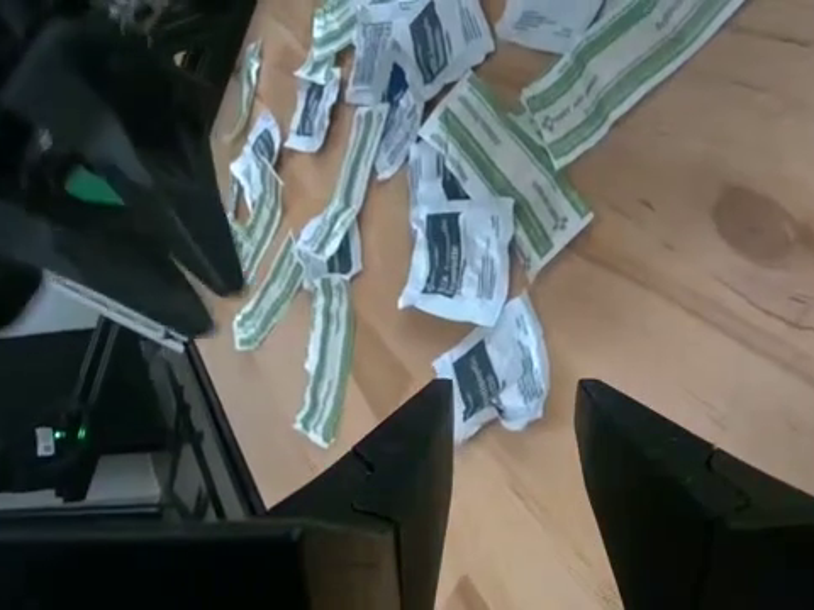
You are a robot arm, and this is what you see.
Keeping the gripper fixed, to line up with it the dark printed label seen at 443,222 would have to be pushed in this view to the right.
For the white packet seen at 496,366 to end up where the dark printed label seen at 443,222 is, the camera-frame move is 2.1 cm to the left, 5.7 cm up and 2.9 cm forward.
